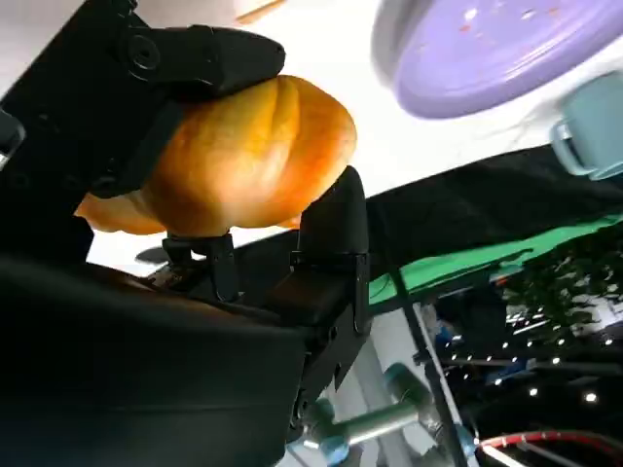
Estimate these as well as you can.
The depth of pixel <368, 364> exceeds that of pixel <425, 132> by 1.45 m.
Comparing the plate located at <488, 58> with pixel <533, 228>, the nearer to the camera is the plate located at <488, 58>.
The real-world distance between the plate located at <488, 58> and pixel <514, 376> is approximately 6.09 m.
